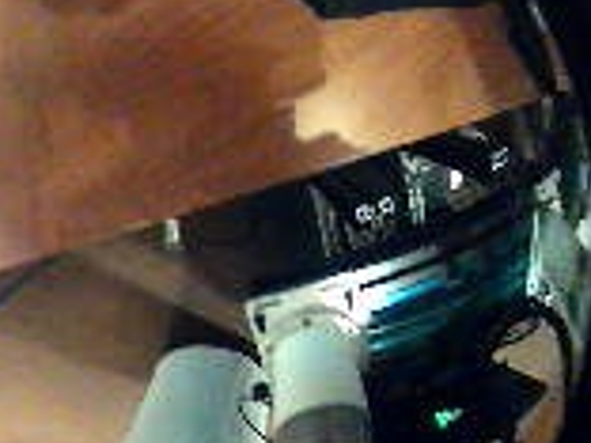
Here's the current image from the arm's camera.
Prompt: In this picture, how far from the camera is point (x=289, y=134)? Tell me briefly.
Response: Estimated at 23.7 centimetres.

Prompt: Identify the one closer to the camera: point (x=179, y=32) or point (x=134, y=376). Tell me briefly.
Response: Point (x=179, y=32).

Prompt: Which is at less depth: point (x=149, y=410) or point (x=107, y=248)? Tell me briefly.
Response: Looks like point (x=149, y=410).

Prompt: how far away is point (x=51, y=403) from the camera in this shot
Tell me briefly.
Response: Roughly 133.0 centimetres.

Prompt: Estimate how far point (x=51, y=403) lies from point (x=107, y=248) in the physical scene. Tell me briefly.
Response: 160.9 centimetres or so.

